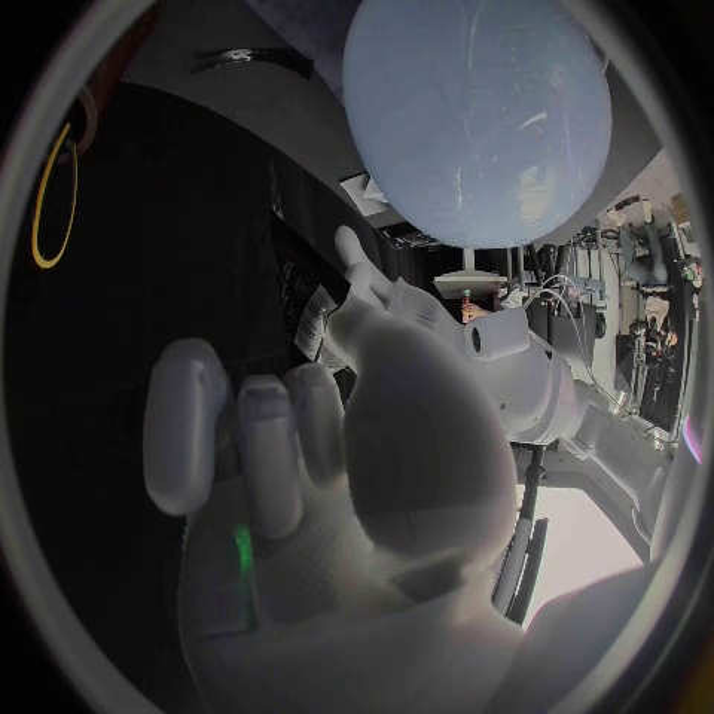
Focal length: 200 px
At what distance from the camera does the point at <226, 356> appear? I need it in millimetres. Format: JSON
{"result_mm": 480}
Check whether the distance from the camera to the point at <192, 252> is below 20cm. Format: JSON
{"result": false}
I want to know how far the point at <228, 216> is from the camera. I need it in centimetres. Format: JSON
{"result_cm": 42.9}
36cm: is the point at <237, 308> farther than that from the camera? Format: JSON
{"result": true}
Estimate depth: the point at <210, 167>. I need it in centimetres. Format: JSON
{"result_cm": 35.3}
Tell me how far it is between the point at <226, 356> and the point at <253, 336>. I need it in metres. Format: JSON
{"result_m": 0.098}
